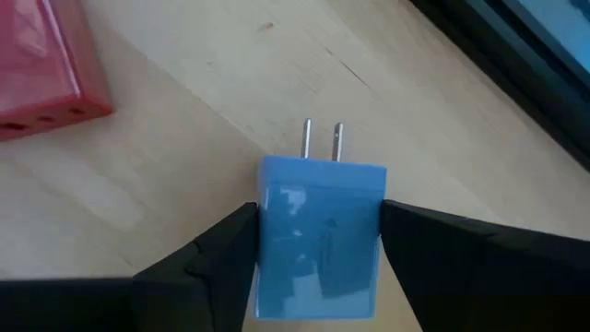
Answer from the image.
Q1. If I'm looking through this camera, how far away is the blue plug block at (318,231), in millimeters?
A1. 98 millimeters or so.

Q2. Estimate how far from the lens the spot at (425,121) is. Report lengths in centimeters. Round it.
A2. Somewhere near 14 centimeters.

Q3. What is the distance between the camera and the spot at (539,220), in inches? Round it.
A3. 6 inches, roughly.

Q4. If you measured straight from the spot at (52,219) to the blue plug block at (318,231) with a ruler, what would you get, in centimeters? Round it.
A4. roughly 10 centimeters

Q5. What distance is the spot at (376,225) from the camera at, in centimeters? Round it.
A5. Its depth is about 10 centimeters.

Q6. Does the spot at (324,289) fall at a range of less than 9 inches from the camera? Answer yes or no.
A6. Yes

